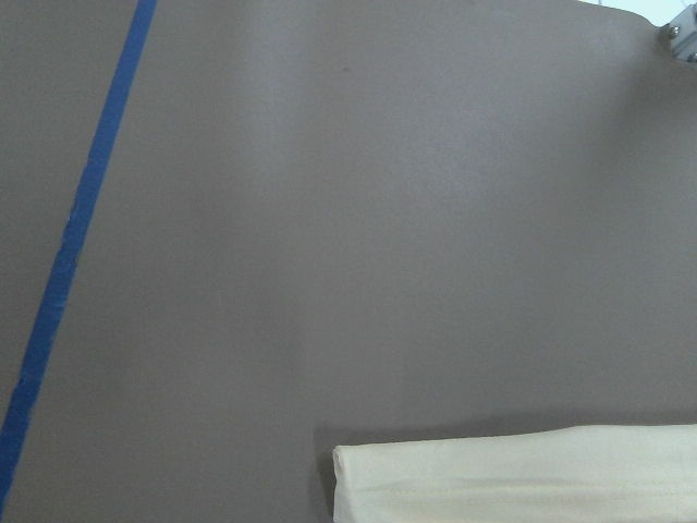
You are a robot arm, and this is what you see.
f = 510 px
The distance from the camera to the spot at pixel (528, 442) is 10.3 in.
Looking at the spot at pixel (413, 167) and the spot at pixel (618, 43), what sits nearer the lens is the spot at pixel (413, 167).
Along the camera's viewing axis, the spot at pixel (455, 311) is 11.1 in out.
Comparing how far the spot at pixel (548, 98) and the spot at pixel (282, 245) are from the camera, the farther is the spot at pixel (548, 98).
The distance from the camera to the spot at pixel (530, 449) is 10.3 in.
Taking depth into account, the spot at pixel (413, 167) and the spot at pixel (530, 449) are 6.6 in apart.
